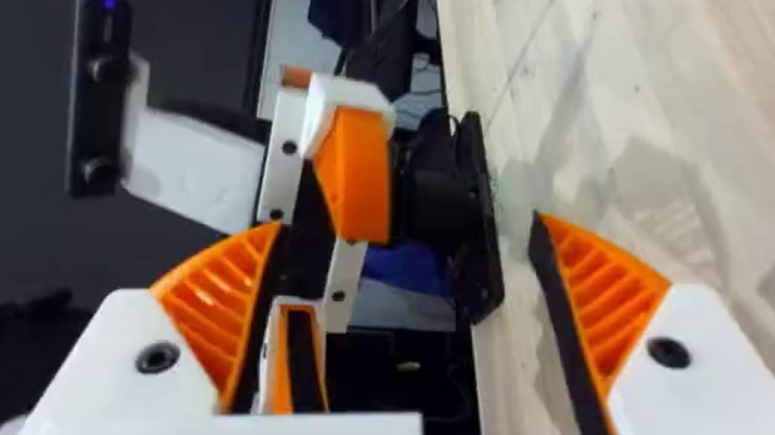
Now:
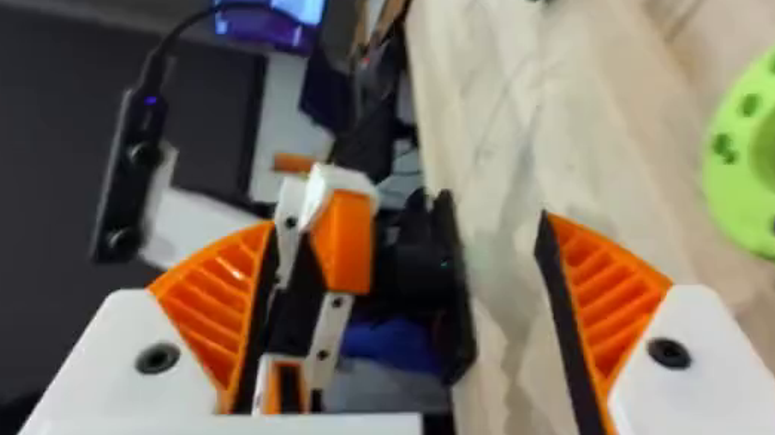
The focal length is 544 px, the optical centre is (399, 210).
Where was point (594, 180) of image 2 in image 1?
[669, 106]
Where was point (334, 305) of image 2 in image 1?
[348, 242]
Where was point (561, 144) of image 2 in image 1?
[625, 61]
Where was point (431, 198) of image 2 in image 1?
[454, 121]
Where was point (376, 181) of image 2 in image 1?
[391, 99]
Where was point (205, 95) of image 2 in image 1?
[210, 3]
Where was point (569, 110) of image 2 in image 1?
[639, 18]
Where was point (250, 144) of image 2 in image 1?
[257, 58]
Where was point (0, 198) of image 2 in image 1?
[2, 109]
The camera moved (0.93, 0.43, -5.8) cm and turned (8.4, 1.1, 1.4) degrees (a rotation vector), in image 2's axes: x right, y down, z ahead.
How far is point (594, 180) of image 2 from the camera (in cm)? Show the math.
Same point in image 1: (669, 106)
Lens distortion: small
Corrected for the turn = (669, 106) rotated by (-8.4, -1.1, -1.4) degrees = (650, 181)
Parallax in x = 650 - 594 = 56 px
Pixels from centre = 650 - 399 = 251 px
Depth = (focal length × move right - pixels from centre × move ahead) / parallax = (544 × 0.93 - 251 × (-5.8)) / 56 = (505.92 - (-1455.8)) / 56 = 1961.72 / 56 = 35.0 cm
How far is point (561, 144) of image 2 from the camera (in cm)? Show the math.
Same point in image 1: (625, 61)
Lens distortion: small
Corrected for the turn = (625, 61) rotated by (-8.4, -1.1, -1.4) degrees = (604, 140)
Parallax in x = 604 - 561 = 43 px
Pixels from centre = 604 - 399 = 205 px
Depth = (focal length × move right - pixels from centre × move ahead) / parallax = (544 × 0.93 - 205 × (-5.8)) / 43 = (505.92 - (-1189)) / 43 = 1694.92 / 43 = 39.4 cm
